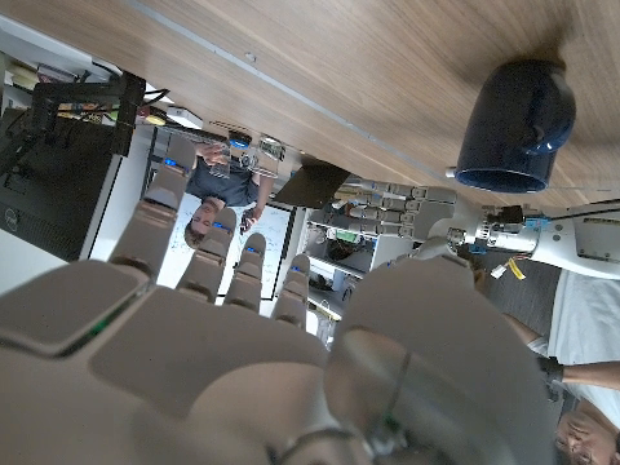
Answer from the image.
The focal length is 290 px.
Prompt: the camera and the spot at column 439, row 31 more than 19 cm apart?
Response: Yes.

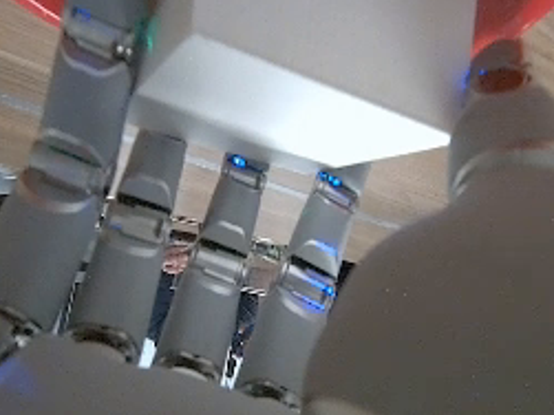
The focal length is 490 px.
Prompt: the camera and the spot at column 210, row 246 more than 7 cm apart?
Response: Yes.

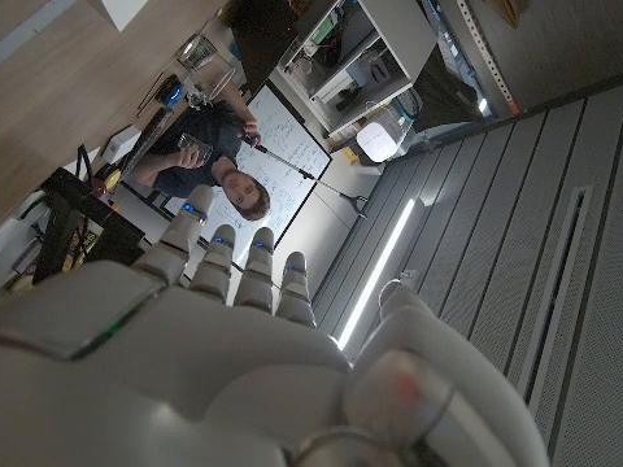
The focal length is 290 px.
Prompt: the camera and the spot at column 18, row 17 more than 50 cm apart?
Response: No.

